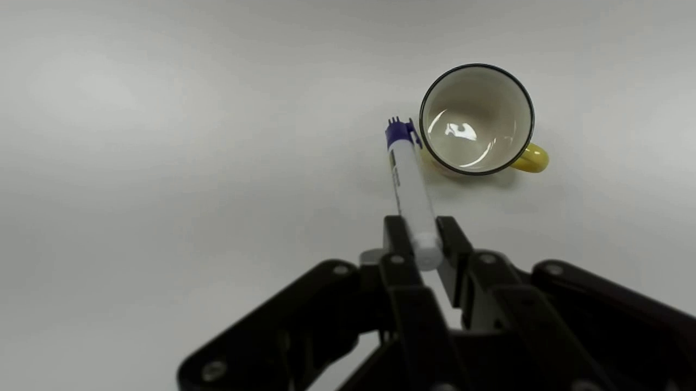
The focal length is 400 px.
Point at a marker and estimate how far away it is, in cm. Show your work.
Location: (414, 205)
Opposite edges: (396, 197), (425, 191)
Apparent size = √((425 − 396)² + (197 − 191)²) = 30 px
True size ≈ 1.4 cm
Depth = focal length × true size ÷ apparent size = 400 × 1.4 ÷ 30 = 18.7 cm
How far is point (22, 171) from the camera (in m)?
0.469
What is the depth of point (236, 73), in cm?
44.6
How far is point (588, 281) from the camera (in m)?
0.115
